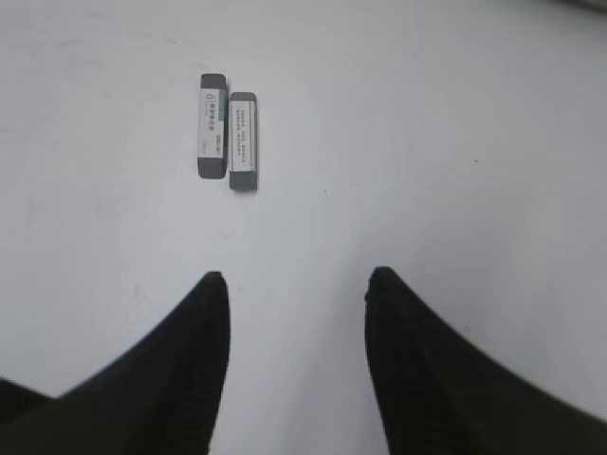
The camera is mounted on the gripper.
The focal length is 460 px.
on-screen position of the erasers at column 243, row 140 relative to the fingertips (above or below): Above.
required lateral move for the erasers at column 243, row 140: Left.
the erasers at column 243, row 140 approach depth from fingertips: 160 millimetres.
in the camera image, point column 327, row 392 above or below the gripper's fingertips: Below.
